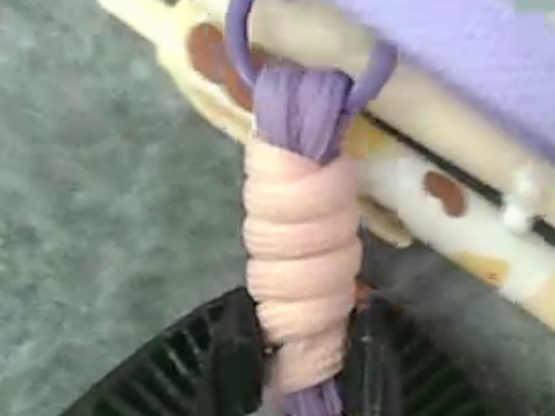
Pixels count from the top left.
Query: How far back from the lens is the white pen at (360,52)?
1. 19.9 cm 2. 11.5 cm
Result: 2
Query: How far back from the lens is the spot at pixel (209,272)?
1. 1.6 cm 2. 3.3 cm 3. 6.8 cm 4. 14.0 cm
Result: 4
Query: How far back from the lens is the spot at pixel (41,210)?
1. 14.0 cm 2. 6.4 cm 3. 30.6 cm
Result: 1
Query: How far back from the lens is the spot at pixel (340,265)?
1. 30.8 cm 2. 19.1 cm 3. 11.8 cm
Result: 3
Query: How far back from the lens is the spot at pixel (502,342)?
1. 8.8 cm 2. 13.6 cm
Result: 2
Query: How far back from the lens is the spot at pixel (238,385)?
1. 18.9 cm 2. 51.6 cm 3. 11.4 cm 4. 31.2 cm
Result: 3
